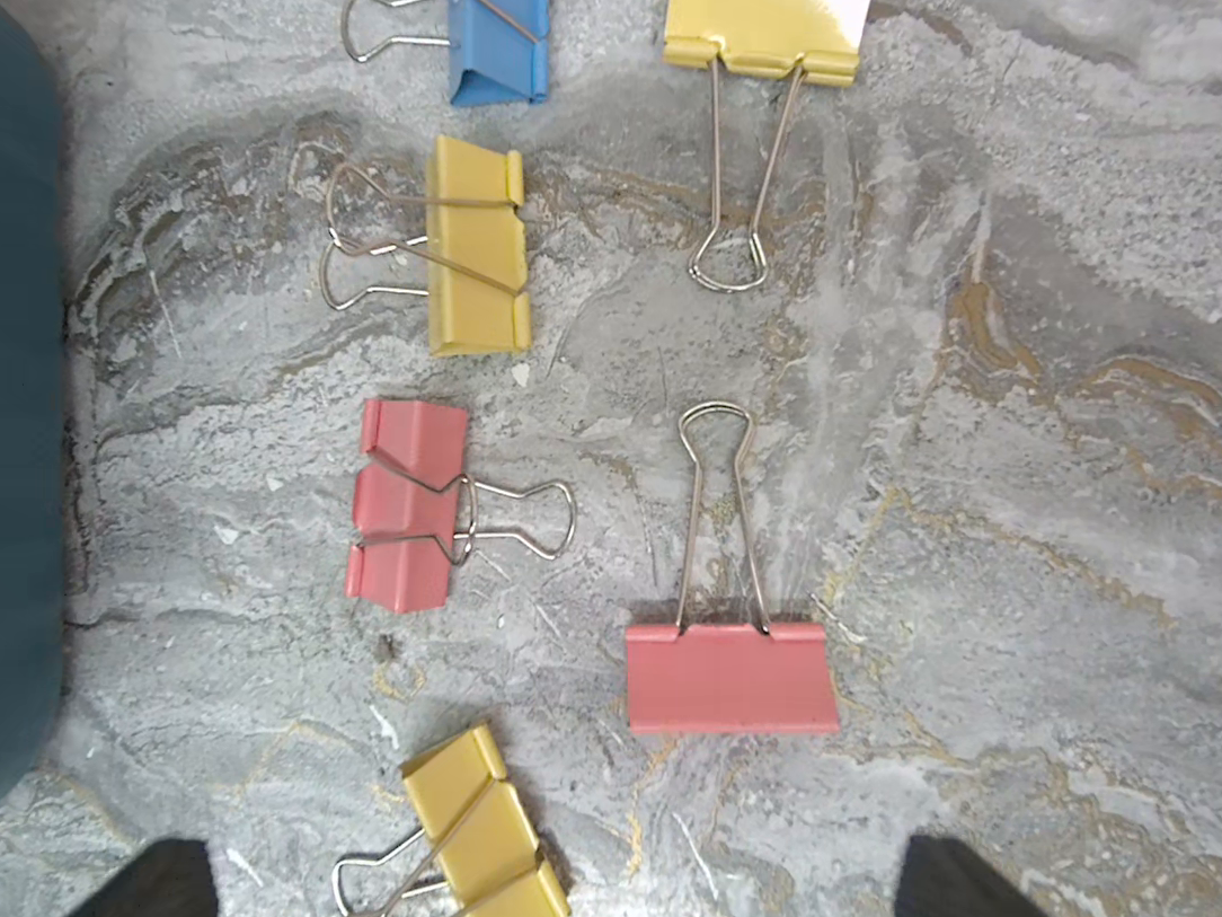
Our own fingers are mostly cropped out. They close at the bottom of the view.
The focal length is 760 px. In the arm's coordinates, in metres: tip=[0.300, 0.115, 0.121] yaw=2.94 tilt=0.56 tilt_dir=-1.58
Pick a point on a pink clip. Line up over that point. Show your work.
Pink clip: pixel (714, 678)
Where the gripper would land: (614, 684)
Error right in the image ~ 0.025 m
Error up in the image ~ 0.005 m
Image right, in the arm's axes = (cos(yaw), sin(yaw)) = (cos(2.94), sin(2.94)) = (-0.980, 0.200)
Image up, in the arm's axes = (-sin(yaw), cos(yaw)) = (-0.200, -0.980)
Move = error right * image right + error up * image up = 0.025 * (-0.980, 0.200) + 0.005 * (-0.200, -0.980) = (-0.026, 0.000) m
Target = tip + move = (0.300, 0.115) + (-0.026, 0.000) = (0.274, 0.115) m
Distance to move = sqrt((-0.026)**2 + 0.000**2) = 0.026 m
Already lined up (within 0.02 m)? 0.026 >= 0.02, so no
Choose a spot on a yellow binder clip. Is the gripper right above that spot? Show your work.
Yellow binder clip: pixel (474, 246)
Where the gripper would land: (614, 684)
Error right in the image ~ -0.035 m
Error up in the image ~ 0.108 m
Image right, in the arm's axes = (cos(yaw), sin(yaw)) = (cos(2.94), sin(2.94)) = (-0.980, 0.200)
Image up, in the arm's axes = (-sin(yaw), cos(yaw)) = (-0.200, -0.980)
Move = error right * image right + error up * image up = -0.035 * (-0.980, 0.200) + 0.108 * (-0.200, -0.980) = (0.013, -0.113) m
Target = tip + move = (0.300, 0.115) + (0.013, -0.113) = (0.313, 0.002) m
Distance to move = sqrt(0.013**2 + (-0.113)**2) = 0.114 m
Lined up (within 0.02 m)? 0.114 >= 0.02, so no
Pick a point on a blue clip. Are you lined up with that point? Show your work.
Blue clip: pixel (496, 63)
Where the gripper would land: (614, 684)
Error right in the image ~ -0.030 m
Error up in the image ~ 0.154 m
Image right, in the arm's axes = (cos(yaw), sin(yaw)) = (cos(2.94), sin(2.94)) = (-0.980, 0.200)
Image up, in the arm's axes = (-sin(yaw), cos(yaw)) = (-0.200, -0.980)
Move = error right * image right + error up * image up = -0.030 * (-0.980, 0.200) + 0.154 * (-0.200, -0.980) = (-0.001, -0.157) m
Target = tip + move = (0.300, 0.115) + (-0.001, -0.157) = (0.299, -0.042) m
Distance to move = sqrt((-0.001)**2 + (-0.157)**2) = 0.157 m
Lined up (within 0.02 m)? 0.157 >= 0.02, so no
